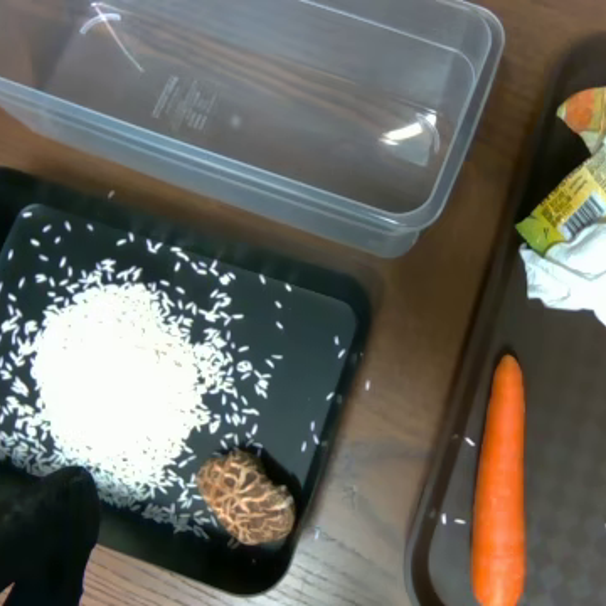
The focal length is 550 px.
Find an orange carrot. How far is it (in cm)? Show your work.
Location: (499, 546)
Endpoints: (477, 480), (522, 480)
Size in pixels = 522 - 477 = 45 px
Actual size ≈ 2.6 cm
Distance from the camera = focal length · actual size / size in pixels = 550 · 2.6 / 45 = 31.8 cm
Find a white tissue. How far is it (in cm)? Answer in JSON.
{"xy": [600, 271], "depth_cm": 32.7}
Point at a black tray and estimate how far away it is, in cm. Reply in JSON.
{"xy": [241, 571], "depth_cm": 32.0}
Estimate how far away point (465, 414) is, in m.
0.341
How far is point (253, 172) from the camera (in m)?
0.278
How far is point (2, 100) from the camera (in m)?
0.322
